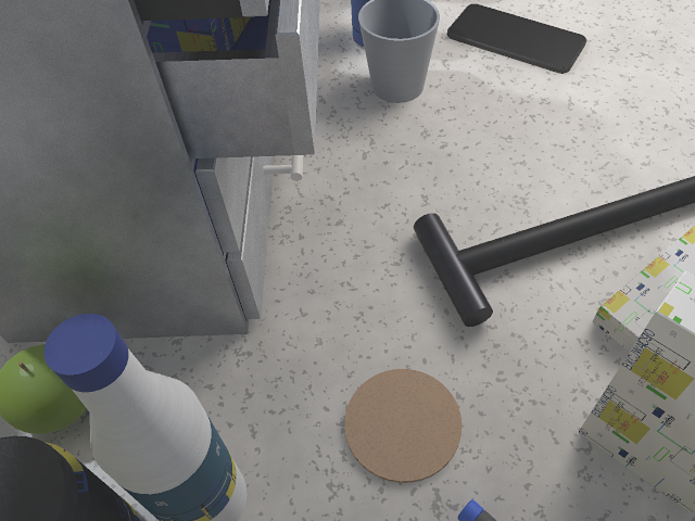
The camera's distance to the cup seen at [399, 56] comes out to 651 mm.
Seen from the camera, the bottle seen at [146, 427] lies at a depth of 318 mm.
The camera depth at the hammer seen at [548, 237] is 559 mm.
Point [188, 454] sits 343 mm from the camera.
